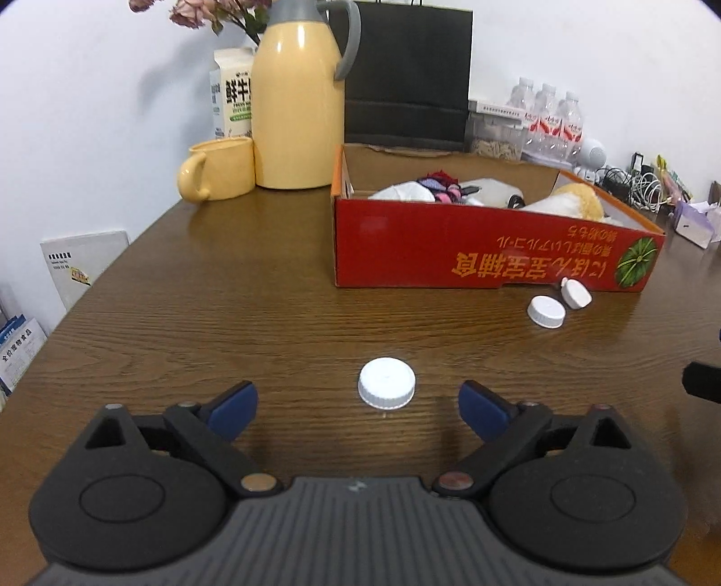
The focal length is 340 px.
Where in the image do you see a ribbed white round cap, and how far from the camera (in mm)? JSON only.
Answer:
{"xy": [386, 382], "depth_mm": 169}

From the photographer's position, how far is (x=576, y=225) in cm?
21.9

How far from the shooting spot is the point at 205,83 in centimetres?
55.5

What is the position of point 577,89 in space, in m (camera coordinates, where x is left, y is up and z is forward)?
(-0.519, 0.499, 0.551)

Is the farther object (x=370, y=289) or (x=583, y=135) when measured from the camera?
(x=583, y=135)

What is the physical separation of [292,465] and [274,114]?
423 millimetres

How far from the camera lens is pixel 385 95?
50.9 centimetres

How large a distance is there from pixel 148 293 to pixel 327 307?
0.16 metres

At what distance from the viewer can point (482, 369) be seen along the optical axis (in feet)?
0.62

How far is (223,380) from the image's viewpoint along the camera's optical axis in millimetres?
177

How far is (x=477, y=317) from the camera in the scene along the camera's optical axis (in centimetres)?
22.8

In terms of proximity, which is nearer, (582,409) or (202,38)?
(582,409)

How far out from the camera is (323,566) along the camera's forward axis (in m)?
0.04

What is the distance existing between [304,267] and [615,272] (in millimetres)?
289

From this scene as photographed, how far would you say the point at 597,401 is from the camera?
0.534 feet

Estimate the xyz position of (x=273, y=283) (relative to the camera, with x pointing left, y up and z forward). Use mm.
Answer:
(67, 14, 259)

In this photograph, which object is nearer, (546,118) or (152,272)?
(152,272)

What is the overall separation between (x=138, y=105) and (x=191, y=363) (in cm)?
74.0
